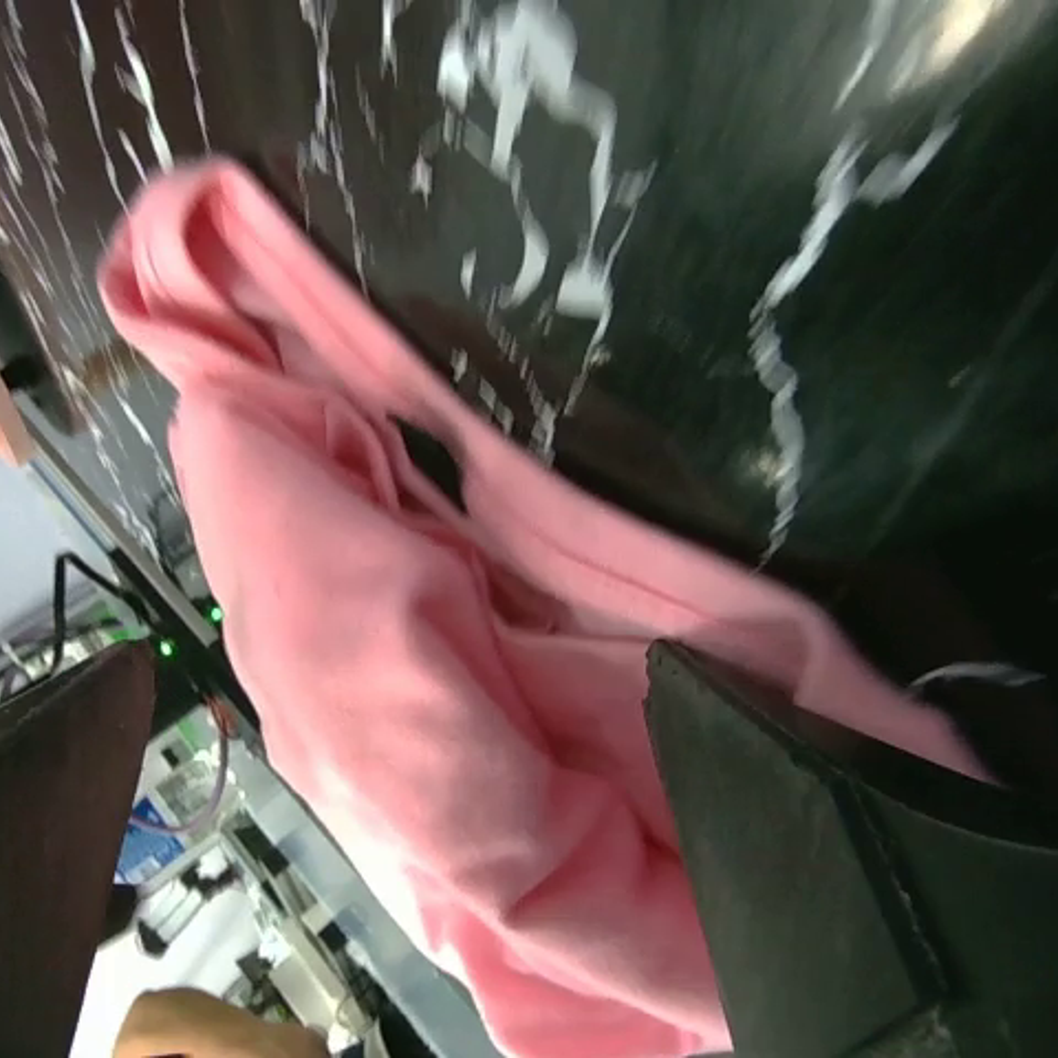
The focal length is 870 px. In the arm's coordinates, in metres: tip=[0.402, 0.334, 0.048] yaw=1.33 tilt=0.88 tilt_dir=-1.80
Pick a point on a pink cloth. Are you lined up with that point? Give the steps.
Pink cloth: pixel (444, 662)
Spot straight below the gripper: (413, 638)
Error right in the image ≈ 0.007 m
Error up in the image ≈ -0.002 m
Image right, in the arm's axes = (cos(yaw), sin(yaw)) = (cos(1.33), sin(1.33)) = (0.238, 0.971)
Image up, in the arm's axes = (-sin(yaw), cos(yaw)) = (-0.971, 0.238)
Move = error right × image right + error up × image up = 0.007 × (0.238, 0.971) + (-0.002) × (-0.971, 0.238) = (0.004, 0.006) m
New position = tip + move = (0.402, 0.334) + (0.004, 0.006) = (0.406, 0.340) m
Distance to move = √(0.004² + 0.006²) = 0.007 m
Lined up (within 0.02 m)? 0.007 < 0.02, so yes
